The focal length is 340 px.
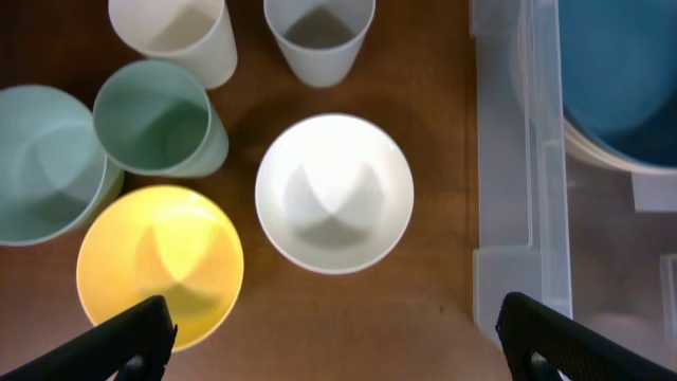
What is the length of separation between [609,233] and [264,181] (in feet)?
1.016

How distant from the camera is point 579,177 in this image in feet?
1.029

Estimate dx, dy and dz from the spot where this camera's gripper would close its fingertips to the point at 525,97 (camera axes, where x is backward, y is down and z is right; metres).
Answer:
(-0.107, -0.089, 0.111)

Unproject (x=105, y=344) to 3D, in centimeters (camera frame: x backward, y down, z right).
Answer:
(-6.9, 3.1, -4.8)

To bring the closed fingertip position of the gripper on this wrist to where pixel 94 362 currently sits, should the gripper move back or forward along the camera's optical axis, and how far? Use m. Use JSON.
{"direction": "back", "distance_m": 0.029}

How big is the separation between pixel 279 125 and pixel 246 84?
0.163 ft

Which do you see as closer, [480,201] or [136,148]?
[136,148]

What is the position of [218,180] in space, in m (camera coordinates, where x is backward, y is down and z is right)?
(-0.304, -0.010, -0.107)

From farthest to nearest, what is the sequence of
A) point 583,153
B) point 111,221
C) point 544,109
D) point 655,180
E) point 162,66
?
point 655,180 > point 583,153 > point 111,221 > point 162,66 > point 544,109

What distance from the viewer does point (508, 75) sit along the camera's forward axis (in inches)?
9.34

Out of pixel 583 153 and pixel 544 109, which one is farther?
pixel 583 153

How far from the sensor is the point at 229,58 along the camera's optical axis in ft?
0.935

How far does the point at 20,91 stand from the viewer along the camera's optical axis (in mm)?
258

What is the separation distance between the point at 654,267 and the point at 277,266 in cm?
33.6

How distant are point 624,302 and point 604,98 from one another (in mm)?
182

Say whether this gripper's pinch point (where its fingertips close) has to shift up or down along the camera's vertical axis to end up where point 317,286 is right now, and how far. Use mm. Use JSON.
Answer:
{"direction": "down", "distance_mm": 48}

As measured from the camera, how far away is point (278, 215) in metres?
0.289

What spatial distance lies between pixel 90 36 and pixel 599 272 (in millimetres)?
512

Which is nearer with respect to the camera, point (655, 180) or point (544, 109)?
point (544, 109)

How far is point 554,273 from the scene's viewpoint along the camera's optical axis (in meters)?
0.172

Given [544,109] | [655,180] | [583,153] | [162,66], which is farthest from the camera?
[655,180]

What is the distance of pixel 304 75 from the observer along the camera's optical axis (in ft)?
0.958

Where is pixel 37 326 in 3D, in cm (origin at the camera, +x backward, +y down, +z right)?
(-28.3, 11.2, -25.2)

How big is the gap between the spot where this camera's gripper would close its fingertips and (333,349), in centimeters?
21.9

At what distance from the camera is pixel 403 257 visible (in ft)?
0.987

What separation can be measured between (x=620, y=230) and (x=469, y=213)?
140mm

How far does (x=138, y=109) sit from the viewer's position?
260 mm
